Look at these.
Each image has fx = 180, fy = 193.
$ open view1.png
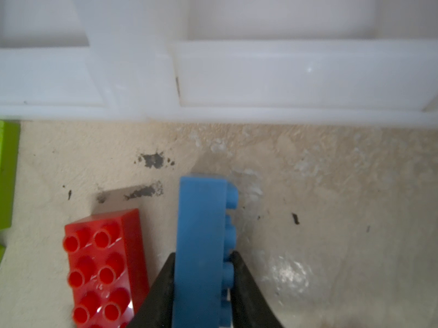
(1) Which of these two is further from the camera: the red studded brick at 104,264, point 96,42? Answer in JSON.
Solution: {"estimate": "red studded brick at 104,264"}
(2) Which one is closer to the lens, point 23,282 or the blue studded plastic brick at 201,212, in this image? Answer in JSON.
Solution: {"estimate": "blue studded plastic brick at 201,212"}
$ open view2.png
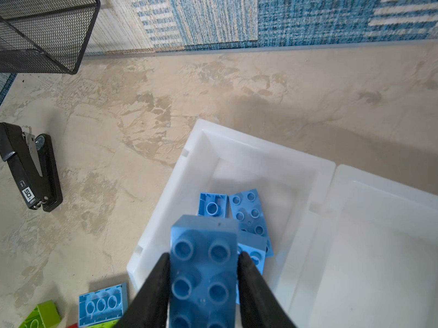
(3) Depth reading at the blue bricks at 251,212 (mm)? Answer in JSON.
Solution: {"estimate_mm": 192}
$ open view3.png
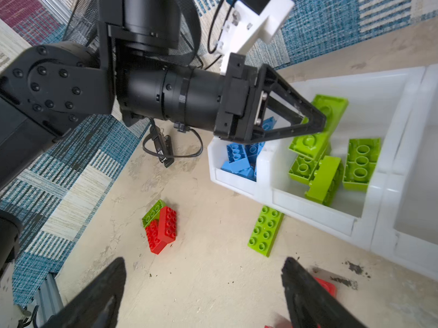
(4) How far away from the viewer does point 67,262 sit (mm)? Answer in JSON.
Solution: {"estimate_mm": 570}
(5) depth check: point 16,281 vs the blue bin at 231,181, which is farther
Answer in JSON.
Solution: {"estimate": "point 16,281"}
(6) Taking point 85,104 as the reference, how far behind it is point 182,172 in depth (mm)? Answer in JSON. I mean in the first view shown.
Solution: {"estimate_mm": 34}
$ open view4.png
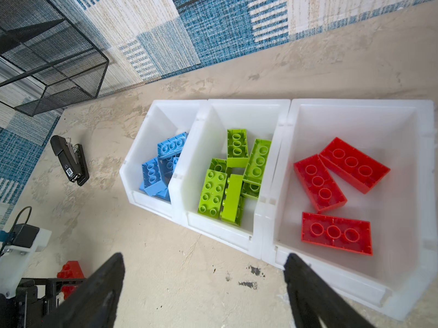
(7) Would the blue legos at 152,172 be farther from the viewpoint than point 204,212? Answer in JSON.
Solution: {"estimate": true}
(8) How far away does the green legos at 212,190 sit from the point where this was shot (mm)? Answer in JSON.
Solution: {"estimate_mm": 274}
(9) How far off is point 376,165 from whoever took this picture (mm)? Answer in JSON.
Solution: {"estimate_mm": 228}
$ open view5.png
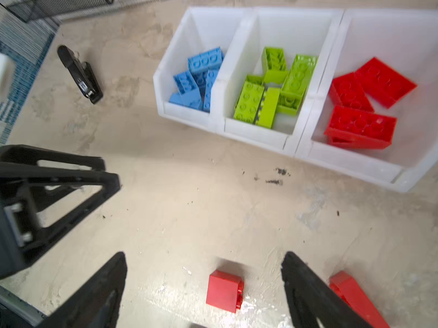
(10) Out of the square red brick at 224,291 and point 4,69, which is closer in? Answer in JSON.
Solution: {"estimate": "point 4,69"}
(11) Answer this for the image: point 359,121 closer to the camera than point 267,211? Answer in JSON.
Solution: {"estimate": true}
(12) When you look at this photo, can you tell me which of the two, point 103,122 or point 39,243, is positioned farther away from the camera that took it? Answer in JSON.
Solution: {"estimate": "point 103,122"}
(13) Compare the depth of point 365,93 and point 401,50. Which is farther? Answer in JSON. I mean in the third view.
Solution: {"estimate": "point 401,50"}
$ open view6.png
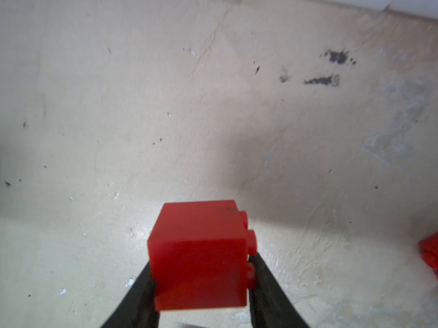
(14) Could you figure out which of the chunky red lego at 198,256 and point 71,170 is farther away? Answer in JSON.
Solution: {"estimate": "point 71,170"}
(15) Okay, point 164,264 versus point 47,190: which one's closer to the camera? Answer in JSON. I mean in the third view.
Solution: {"estimate": "point 164,264"}
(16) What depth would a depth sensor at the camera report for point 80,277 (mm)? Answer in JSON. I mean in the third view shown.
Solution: {"estimate_mm": 487}
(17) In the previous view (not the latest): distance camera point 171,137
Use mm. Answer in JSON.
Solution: {"estimate_mm": 352}
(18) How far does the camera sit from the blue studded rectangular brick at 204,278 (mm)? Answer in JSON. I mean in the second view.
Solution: {"estimate_mm": 82}
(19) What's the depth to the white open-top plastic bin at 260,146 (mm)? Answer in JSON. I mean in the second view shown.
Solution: {"estimate_mm": 155}
